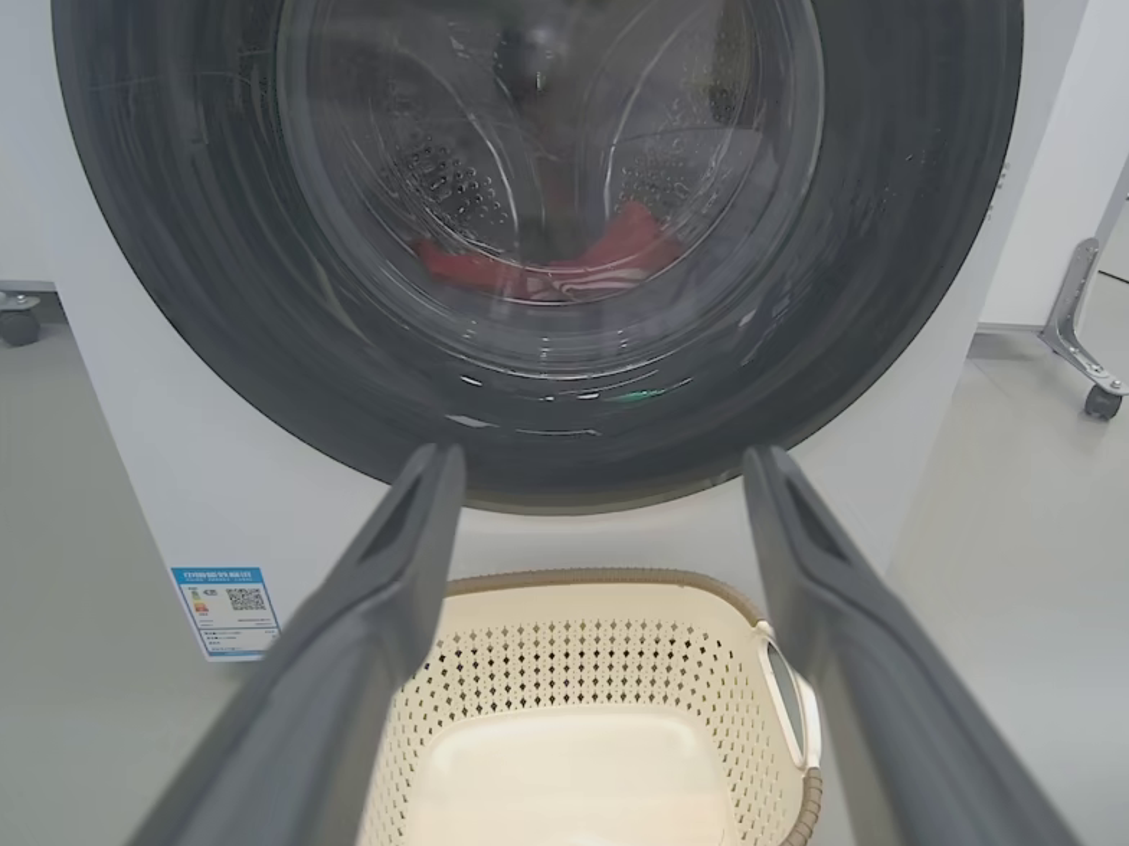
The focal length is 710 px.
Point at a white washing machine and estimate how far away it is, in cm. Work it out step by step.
Location: (504, 127)
Endpoints: (49, 251), (997, 251)
Span in pixels = 997 − 49 = 948 px
Actual span ≈ 53.7 cm
Depth = focal length × actual span / span in pixels = 710 × 53.7 / 948 = 40.2 cm
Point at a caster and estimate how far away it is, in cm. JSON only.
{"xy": [18, 328], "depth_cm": 94.6}
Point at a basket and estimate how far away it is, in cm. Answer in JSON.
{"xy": [599, 746], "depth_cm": 53.3}
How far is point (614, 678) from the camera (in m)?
0.54
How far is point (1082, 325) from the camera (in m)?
1.22
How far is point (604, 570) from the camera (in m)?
0.52
